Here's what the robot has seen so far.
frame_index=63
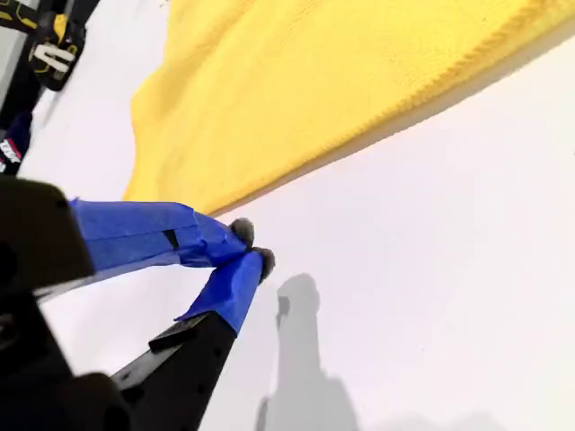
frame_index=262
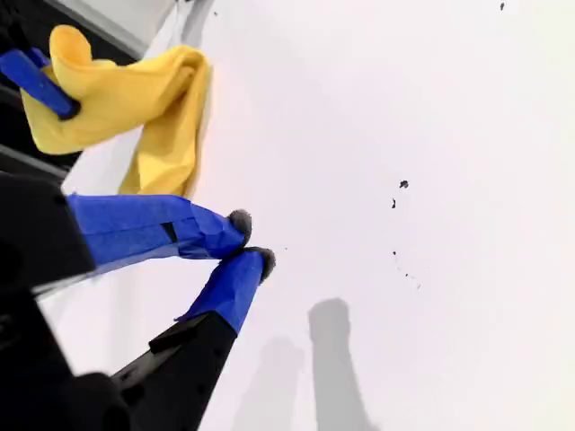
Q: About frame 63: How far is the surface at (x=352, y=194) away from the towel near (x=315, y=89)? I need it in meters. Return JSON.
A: {"result_m": 0.058}
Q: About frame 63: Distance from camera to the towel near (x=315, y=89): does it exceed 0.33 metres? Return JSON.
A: {"result": false}
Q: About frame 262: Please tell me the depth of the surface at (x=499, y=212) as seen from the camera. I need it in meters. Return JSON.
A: {"result_m": 0.121}
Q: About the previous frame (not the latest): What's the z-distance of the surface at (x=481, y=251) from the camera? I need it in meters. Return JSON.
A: {"result_m": 0.111}
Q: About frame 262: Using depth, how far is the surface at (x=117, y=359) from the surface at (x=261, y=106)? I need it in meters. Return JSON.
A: {"result_m": 0.206}
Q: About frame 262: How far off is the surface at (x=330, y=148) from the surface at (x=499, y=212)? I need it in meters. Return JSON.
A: {"result_m": 0.088}
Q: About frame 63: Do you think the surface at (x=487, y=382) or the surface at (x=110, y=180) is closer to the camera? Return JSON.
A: {"result": "surface at (x=487, y=382)"}
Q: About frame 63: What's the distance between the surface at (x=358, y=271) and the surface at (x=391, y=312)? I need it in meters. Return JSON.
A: {"result_m": 0.019}
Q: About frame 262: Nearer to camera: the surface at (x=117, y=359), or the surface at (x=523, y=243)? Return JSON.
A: {"result": "surface at (x=523, y=243)"}
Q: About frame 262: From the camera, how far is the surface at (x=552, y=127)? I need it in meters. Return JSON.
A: {"result_m": 0.116}
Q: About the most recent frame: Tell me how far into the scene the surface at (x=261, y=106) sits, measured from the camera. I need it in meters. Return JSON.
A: {"result_m": 0.261}
